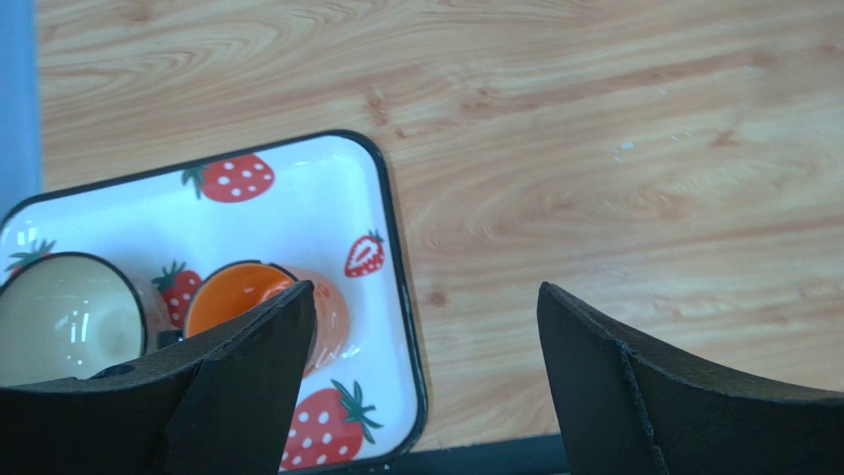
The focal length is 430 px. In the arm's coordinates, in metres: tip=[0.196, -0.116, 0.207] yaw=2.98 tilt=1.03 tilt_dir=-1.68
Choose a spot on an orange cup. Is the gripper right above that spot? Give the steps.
Orange cup: pixel (238, 293)
Going straight down, the gripper lands at: (447, 302)
Error right in the image ≈ -0.146 m
Error up in the image ≈ 0.005 m
Image right, in the arm's axes = (cos(yaw), sin(yaw)) = (cos(2.98), sin(2.98)) = (-0.987, 0.161)
Image up, in the arm's axes = (-sin(yaw), cos(yaw)) = (-0.161, -0.987)
Move = error right * image right + error up * image up = -0.146 * (-0.987, 0.161) + 0.005 * (-0.161, -0.987) = (0.143, -0.028) m
Goal = tip + move = (0.196, -0.116) + (0.143, -0.028) = (0.339, -0.144) m
Distance to move = sqrt(0.143^2 + (-0.028)^2) = 0.146 m
Lined up (within 0.02 m)? 0.146 >= 0.02, so no
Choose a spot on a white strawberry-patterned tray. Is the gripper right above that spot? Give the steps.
White strawberry-patterned tray: pixel (297, 189)
Going straight down, the gripper lands at: (447, 302)
Error right in the image ≈ -0.128 m
Error up in the image ≈ 0.095 m
Image right, in the arm's axes = (cos(yaw), sin(yaw)) = (cos(2.98), sin(2.98)) = (-0.987, 0.161)
Image up, in the arm's axes = (-sin(yaw), cos(yaw)) = (-0.161, -0.987)
Move = error right * image right + error up * image up = -0.128 * (-0.987, 0.161) + 0.095 * (-0.161, -0.987) = (0.111, -0.114) m
Goal = tip + move = (0.196, -0.116) + (0.111, -0.114) = (0.307, -0.230) m
Distance to move = sqrt(0.111^2 + (-0.114)^2) = 0.159 m
Lined up (within 0.02 m)? 0.159 >= 0.02, so no
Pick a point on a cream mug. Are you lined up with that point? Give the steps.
Cream mug: pixel (59, 316)
Going straight down, the gripper lands at: (447, 302)
Error right in the image ≈ -0.306 m
Error up in the image ≈ -0.016 m
Image right, in the arm's axes = (cos(yaw), sin(yaw)) = (cos(2.98), sin(2.98)) = (-0.987, 0.161)
Image up, in the arm's axes = (-sin(yaw), cos(yaw)) = (-0.161, -0.987)
Move = error right * image right + error up * image up = -0.306 * (-0.987, 0.161) + (-0.016) * (-0.161, -0.987) = (0.305, -0.033) m
Goal = tip + move = (0.196, -0.116) + (0.305, -0.033) = (0.501, -0.149) m
Distance to move = sqrt(0.305^2 + (-0.033)^2) = 0.307 m
Lined up (within 0.02 m)? 0.307 >= 0.02, so no
